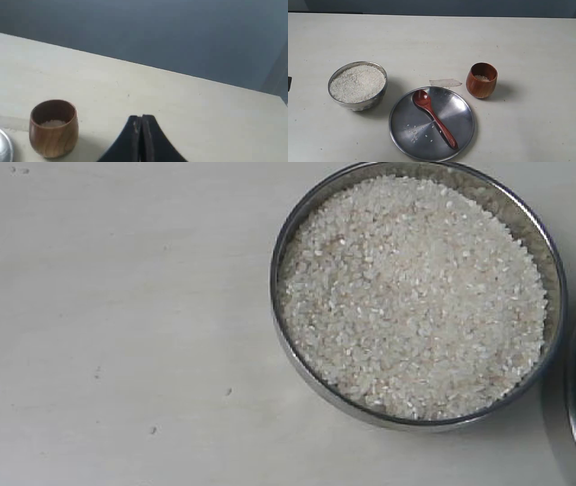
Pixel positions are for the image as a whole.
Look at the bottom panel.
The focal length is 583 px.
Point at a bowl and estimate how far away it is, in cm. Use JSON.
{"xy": [298, 236], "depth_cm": 29.3}
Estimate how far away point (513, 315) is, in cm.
27.7
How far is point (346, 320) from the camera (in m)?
0.279
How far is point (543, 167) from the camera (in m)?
0.371
